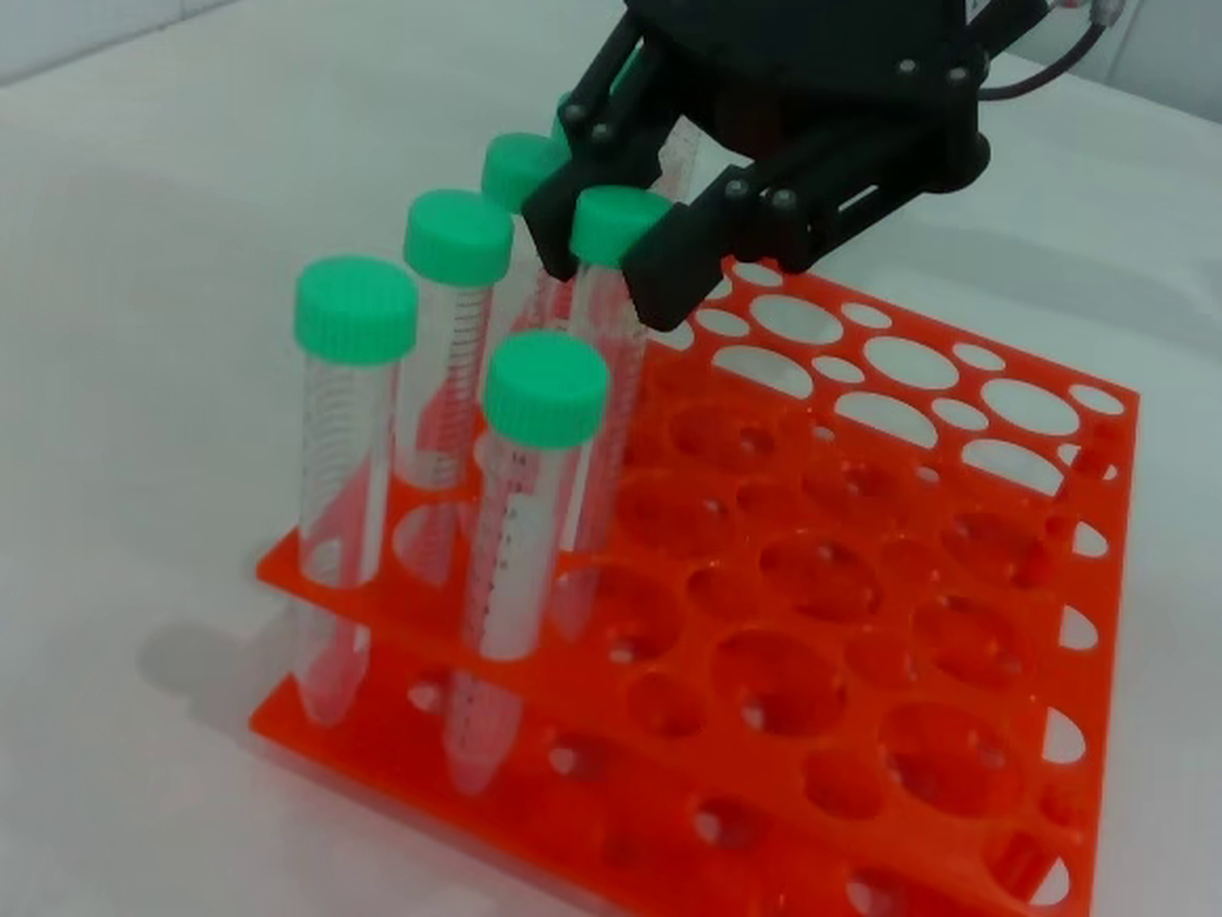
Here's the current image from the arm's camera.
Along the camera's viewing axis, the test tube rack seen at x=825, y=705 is 10.3 inches out.
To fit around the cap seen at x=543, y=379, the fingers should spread 0.8 inches.
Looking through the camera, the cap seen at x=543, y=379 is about 8.3 inches away.
